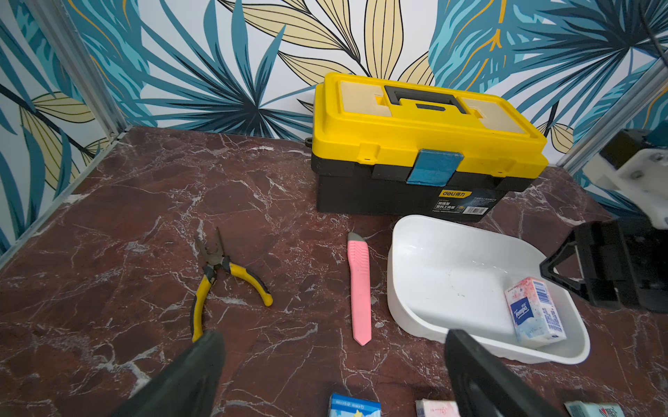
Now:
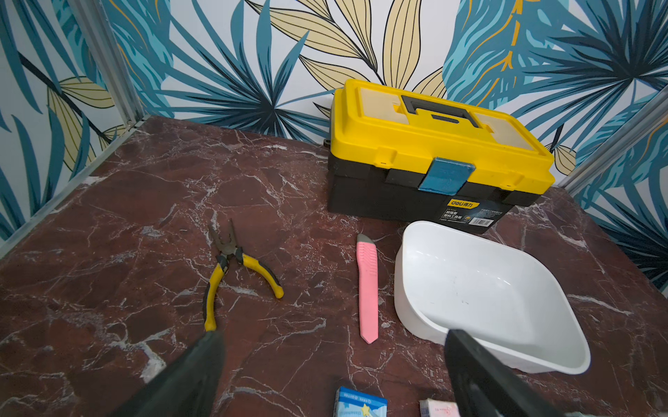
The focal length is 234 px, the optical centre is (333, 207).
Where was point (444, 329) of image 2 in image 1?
[440, 329]
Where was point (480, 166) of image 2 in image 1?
[469, 154]
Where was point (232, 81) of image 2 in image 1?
[212, 83]
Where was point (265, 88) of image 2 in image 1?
[246, 88]
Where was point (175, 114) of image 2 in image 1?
[158, 122]
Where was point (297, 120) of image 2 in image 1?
[282, 118]
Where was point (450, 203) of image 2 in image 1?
[441, 194]
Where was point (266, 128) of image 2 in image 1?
[252, 129]
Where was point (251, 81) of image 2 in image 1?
[231, 82]
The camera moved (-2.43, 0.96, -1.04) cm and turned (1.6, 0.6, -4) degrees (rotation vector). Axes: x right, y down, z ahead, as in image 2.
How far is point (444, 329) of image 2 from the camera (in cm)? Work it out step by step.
In image 1: (440, 329)
Lens distortion: small, but non-square pixels can throw off triangulation
Depth: about 27.2 cm
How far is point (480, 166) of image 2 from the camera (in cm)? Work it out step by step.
In image 1: (469, 154)
Lens distortion: small
Without the rotation = (469, 154) rotated by (-1.6, -0.6, 4) degrees = (468, 171)
Parallax in x = 468 - 480 = -12 px
Pixels from centre = 468 - 333 = 135 px
Depth = (focal length * move right - pixels from centre * move ahead) / parallax = (234 * (-2.43) - 135 * (-1.04)) / (-12) = (-568.62 - (-140.4)) / (-12) = -428.22 / (-12) = 35.7 cm
